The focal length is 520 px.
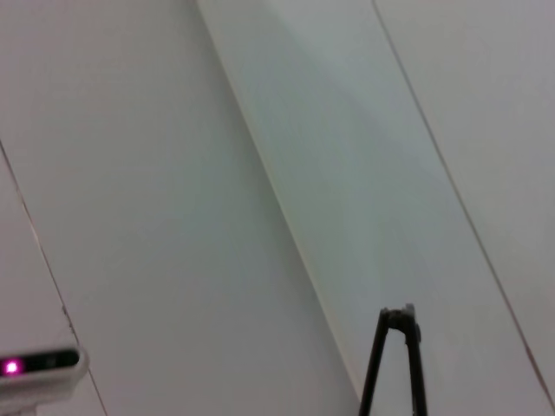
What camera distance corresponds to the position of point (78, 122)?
2.315 feet

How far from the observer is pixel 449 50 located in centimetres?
45.9

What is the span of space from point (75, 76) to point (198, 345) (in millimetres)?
403

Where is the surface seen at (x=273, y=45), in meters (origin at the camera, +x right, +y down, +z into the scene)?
(-0.013, -0.215, 0.689)

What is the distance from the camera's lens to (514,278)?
0.494 meters

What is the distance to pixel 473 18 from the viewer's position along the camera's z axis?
42.7 centimetres

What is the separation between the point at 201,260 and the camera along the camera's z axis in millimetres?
753

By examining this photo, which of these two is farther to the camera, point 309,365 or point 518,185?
point 309,365

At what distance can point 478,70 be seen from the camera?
442 mm

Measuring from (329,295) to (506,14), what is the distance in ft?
1.659

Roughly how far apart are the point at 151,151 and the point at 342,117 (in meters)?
0.282

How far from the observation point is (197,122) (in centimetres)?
77.7

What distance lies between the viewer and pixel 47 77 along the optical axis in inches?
27.47

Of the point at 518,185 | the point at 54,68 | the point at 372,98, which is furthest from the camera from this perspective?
the point at 54,68

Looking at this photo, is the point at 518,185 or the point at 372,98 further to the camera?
the point at 372,98

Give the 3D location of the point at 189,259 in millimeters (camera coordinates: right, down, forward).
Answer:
(-133, 71, 745)

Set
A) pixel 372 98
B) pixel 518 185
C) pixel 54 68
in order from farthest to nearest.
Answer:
pixel 54 68, pixel 372 98, pixel 518 185

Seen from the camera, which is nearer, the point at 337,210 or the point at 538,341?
the point at 538,341

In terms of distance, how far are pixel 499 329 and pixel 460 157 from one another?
0.614ft

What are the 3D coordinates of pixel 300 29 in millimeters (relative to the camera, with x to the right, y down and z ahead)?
(20, -217, 633)

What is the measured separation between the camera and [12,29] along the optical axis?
2.258 feet

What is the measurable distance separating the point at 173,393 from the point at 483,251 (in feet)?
1.464

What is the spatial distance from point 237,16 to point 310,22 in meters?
0.165
